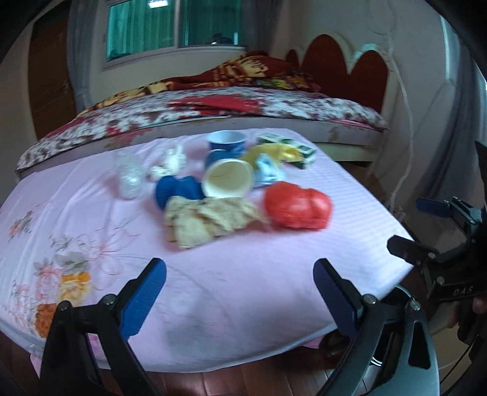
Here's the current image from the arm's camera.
closer one? the red bag at <293, 206> / the blue paper cup at <236, 147> the red bag
How wide is the red bag at <293, 206>, so I know how far to open the claw? about 0.049 metres
Quick check: how far is the blue paper cup at <236, 147> from the red bag at <293, 206>? about 0.199 metres
